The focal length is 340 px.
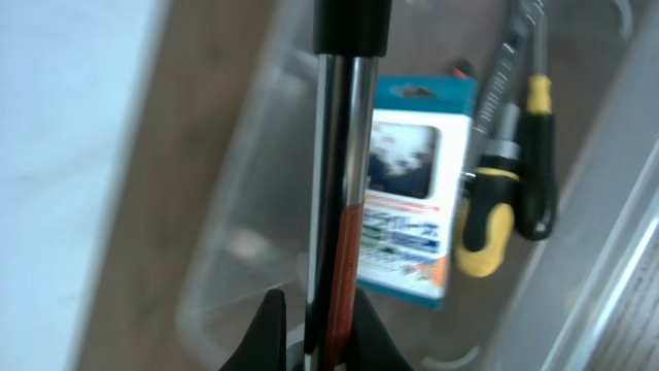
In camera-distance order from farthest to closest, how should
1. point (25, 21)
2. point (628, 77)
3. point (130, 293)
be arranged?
1. point (130, 293)
2. point (25, 21)
3. point (628, 77)

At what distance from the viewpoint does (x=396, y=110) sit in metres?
0.210

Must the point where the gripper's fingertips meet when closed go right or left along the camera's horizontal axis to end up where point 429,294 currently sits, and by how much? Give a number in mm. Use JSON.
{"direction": "right", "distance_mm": 63}

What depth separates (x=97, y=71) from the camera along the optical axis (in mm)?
340

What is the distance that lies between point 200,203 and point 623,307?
350 mm

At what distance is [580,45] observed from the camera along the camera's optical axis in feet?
0.698

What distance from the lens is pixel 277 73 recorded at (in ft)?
1.039

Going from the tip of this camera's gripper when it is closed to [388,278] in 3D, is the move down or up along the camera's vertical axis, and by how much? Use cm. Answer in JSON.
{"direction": "down", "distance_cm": 2.9}

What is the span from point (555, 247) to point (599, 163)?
0.059m

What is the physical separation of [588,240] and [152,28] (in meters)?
0.453

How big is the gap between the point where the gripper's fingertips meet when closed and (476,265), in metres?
0.141

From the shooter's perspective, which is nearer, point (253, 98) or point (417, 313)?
point (417, 313)

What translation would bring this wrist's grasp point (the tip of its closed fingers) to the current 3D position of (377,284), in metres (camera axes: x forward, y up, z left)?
(0.134, -0.034, -0.032)

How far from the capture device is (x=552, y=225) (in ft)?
0.629

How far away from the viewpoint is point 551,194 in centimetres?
19.5

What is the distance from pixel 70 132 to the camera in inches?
13.24

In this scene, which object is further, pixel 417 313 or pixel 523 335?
pixel 417 313

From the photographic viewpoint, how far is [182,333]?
0.349 metres

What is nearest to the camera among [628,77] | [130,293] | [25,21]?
[628,77]

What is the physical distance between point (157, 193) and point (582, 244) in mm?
396

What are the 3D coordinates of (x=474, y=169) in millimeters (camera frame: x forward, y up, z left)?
(215, 10, -92)

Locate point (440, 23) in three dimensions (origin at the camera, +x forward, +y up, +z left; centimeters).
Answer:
(25.3, 12.3, -8.2)

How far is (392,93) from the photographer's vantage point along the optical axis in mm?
215

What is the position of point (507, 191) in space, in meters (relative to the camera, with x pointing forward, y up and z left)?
(0.203, -0.003, -0.107)

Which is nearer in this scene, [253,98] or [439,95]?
[439,95]

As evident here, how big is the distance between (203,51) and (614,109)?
364 mm

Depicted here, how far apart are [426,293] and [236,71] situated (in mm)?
274
